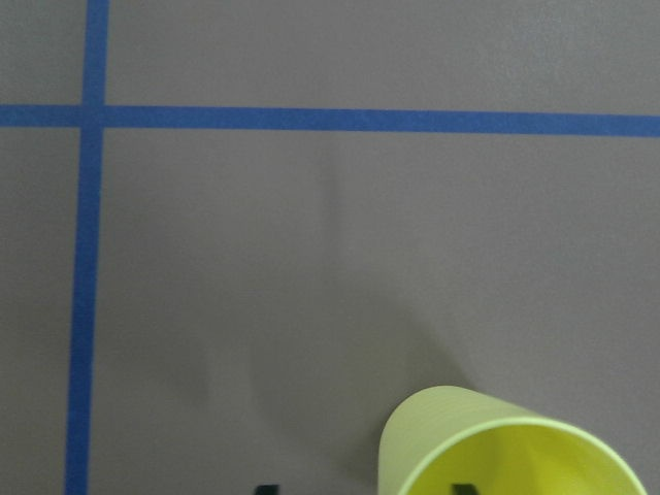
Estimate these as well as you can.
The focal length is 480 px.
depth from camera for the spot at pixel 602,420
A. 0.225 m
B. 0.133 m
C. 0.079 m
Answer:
A. 0.225 m
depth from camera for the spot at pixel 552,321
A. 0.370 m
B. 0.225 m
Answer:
B. 0.225 m
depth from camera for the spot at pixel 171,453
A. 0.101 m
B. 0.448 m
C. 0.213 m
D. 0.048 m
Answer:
C. 0.213 m
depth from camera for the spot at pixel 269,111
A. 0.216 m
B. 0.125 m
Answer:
A. 0.216 m
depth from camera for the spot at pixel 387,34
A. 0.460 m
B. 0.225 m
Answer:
B. 0.225 m
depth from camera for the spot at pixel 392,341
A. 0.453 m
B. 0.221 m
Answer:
B. 0.221 m
